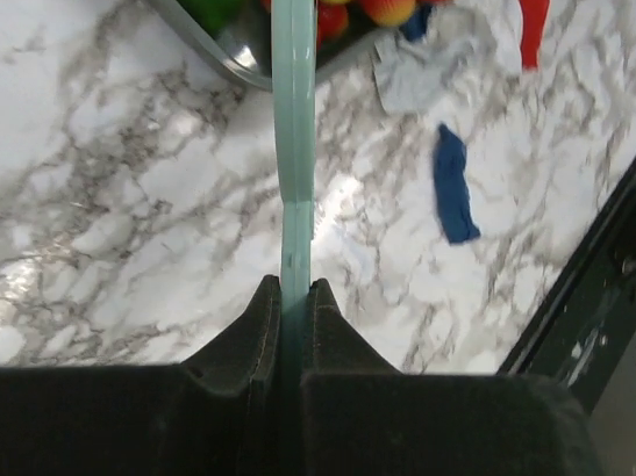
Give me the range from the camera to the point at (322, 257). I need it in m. ~0.384 m
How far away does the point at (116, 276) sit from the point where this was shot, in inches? ~12.4 in
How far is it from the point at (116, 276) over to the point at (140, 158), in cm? ~8.4 cm
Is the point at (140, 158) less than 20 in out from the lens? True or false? true
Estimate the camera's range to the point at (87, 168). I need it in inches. ~12.0 in
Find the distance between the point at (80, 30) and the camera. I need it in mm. ~301 mm
